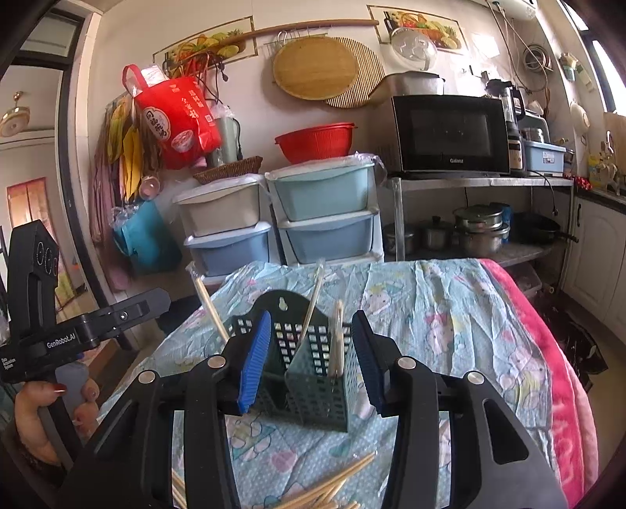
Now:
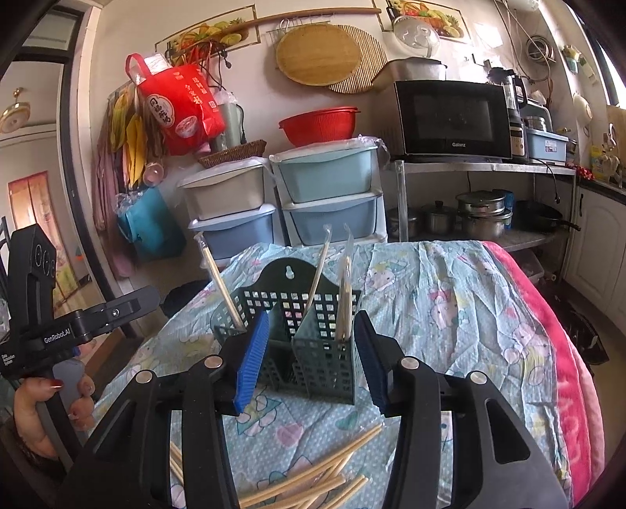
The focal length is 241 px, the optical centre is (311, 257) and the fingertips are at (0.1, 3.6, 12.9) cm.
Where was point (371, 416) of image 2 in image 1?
[364, 443]
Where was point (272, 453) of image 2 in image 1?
[267, 478]
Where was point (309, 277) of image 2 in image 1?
[302, 310]
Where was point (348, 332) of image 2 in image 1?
[340, 368]
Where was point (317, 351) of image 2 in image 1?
[310, 384]
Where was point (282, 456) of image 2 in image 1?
[276, 482]
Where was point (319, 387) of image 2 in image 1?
[312, 415]
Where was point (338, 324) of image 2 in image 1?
[331, 360]
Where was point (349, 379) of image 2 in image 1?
[342, 410]
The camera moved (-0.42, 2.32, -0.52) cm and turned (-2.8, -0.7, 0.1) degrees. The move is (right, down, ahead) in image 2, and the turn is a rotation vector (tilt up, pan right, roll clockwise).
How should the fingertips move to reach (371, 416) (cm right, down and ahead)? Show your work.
Match in image 1: (364, 443)
Lens distortion: too large to triangulate
Depth by eye: about 22.7 cm
Right of the camera: about 7.0 cm
Down from the camera: about 18.2 cm
From the fingertips = (right, down, depth) - fingertips = (7.0, 18.2, 22.7) - (0.1, 3.6, 12.9) = (6.9, 14.6, 9.8) cm
Between the fingers? no
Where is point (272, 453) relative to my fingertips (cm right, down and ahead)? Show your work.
Match in image 1: (267, 478)
Lens distortion: too large to triangulate
Depth by eye: about 19.8 cm
Right of the camera: about -4.3 cm
Down from the camera: about 21.7 cm
From the fingertips = (right, down, depth) - fingertips = (-4.3, 21.7, 19.8) - (0.1, 3.6, 12.9) = (-4.4, 18.1, 6.9) cm
Between the fingers? no
